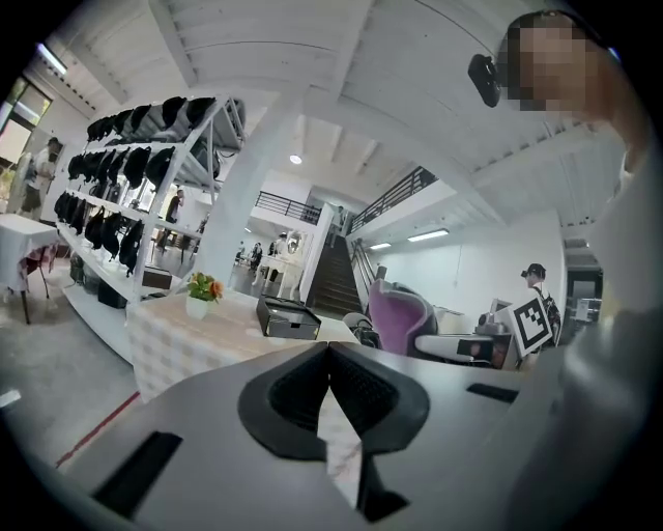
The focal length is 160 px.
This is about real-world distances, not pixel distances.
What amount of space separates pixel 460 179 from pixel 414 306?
2402 millimetres

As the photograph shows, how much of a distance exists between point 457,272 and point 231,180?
382.5cm

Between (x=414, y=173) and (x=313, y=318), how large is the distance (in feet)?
13.993

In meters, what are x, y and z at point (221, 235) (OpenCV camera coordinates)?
(-0.767, -0.219, 0.980)

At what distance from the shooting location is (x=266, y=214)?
5.856 meters

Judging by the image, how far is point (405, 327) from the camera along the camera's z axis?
20.0 centimetres

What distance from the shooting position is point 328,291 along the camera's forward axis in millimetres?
3652

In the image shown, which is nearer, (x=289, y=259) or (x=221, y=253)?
(x=221, y=253)

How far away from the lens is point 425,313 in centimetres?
18.8

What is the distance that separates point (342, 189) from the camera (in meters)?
5.848

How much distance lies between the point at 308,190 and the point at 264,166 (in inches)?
225.54

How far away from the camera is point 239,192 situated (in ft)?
3.285

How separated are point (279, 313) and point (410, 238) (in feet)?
12.994

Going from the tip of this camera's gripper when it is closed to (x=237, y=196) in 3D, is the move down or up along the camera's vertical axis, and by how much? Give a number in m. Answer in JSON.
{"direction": "up", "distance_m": 0.568}

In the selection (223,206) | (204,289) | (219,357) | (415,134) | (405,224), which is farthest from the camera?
(405,224)

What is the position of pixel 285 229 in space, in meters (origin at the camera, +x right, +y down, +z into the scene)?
(-1.731, -1.476, 6.048)

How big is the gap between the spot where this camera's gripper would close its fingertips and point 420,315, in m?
0.142

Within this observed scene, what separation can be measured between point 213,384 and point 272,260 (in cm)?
333.0

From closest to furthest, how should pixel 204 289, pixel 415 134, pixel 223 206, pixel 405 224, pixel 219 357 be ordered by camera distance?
1. pixel 219 357
2. pixel 204 289
3. pixel 223 206
4. pixel 415 134
5. pixel 405 224

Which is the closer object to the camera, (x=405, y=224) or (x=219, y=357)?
(x=219, y=357)

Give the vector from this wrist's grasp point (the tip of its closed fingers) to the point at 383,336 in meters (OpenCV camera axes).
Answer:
(0.079, 0.057, 0.117)

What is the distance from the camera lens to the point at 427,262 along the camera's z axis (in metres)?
3.482

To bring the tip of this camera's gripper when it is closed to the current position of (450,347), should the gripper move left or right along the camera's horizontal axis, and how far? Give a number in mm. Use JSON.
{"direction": "right", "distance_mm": 148}

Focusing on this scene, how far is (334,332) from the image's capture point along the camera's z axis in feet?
2.366

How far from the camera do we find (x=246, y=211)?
3.677 feet

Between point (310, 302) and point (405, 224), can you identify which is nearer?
point (310, 302)

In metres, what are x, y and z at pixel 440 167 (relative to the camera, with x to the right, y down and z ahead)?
(1.389, -1.230, 1.505)
